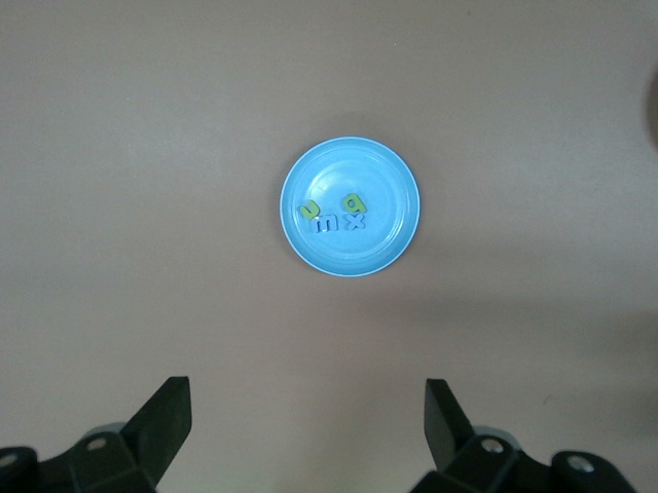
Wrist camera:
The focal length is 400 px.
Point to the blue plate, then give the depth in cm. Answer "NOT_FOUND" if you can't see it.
(350, 220), 58.9 centimetres

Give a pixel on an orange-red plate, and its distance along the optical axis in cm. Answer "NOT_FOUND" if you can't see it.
NOT_FOUND

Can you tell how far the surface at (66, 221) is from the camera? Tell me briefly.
Maybe 59.5 centimetres.

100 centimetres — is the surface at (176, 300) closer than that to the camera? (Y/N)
Y

